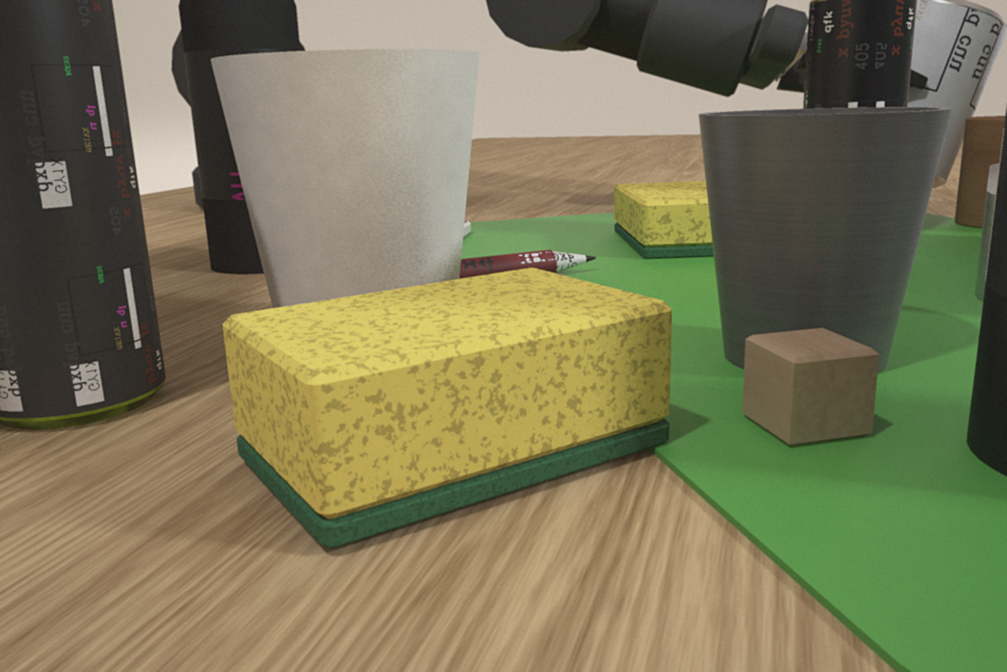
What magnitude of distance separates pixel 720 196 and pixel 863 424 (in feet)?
0.272

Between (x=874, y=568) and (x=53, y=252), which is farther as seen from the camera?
(x=53, y=252)

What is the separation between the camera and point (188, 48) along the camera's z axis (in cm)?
44.2

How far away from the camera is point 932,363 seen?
0.901 ft

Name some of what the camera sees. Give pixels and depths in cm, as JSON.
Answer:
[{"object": "sponge", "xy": [664, 219], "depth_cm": 45.4}]

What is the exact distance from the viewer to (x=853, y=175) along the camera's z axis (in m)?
0.236

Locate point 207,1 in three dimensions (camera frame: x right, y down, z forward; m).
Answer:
(-0.147, -0.166, 0.427)

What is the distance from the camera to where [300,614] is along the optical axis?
0.507 feet

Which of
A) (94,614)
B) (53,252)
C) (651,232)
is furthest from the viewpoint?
(651,232)

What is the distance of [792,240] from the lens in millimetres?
247

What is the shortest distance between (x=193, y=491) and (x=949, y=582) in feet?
0.531

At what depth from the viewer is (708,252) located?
460 millimetres

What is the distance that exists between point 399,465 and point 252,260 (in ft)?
1.031

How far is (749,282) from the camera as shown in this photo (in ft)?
0.857

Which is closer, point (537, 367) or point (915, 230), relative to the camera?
point (537, 367)

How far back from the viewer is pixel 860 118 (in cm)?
23.0

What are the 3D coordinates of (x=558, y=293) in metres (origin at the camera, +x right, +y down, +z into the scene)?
(0.014, -0.011, 0.222)

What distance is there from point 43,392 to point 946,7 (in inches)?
21.66
